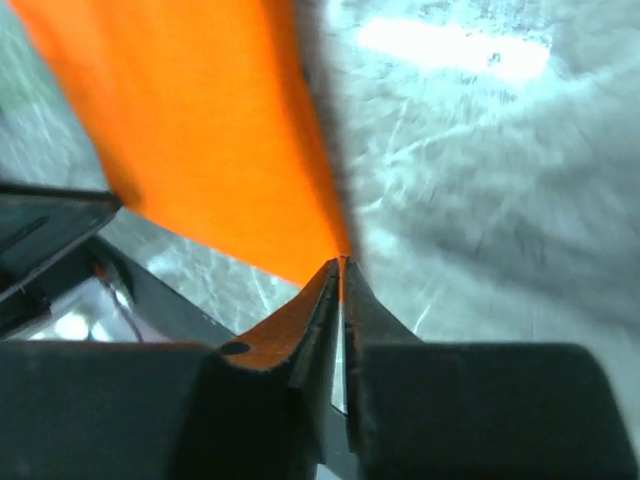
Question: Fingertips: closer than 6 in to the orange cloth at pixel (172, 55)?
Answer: yes

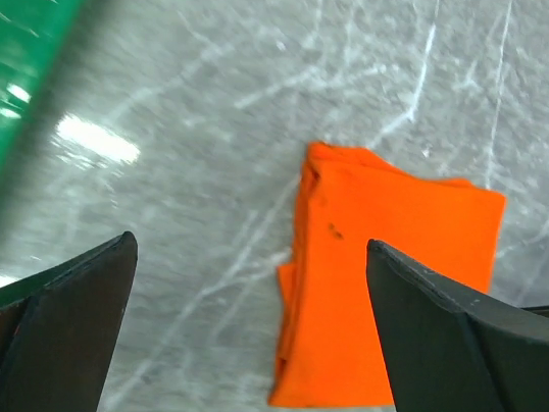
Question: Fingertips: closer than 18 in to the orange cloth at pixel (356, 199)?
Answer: yes

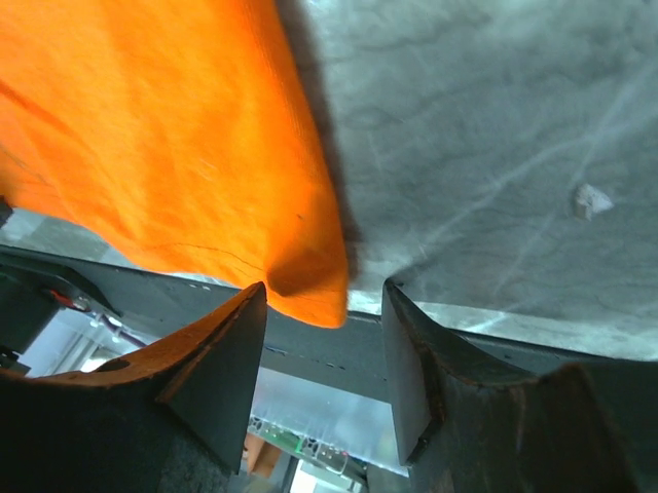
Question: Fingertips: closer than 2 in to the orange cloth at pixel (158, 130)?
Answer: no

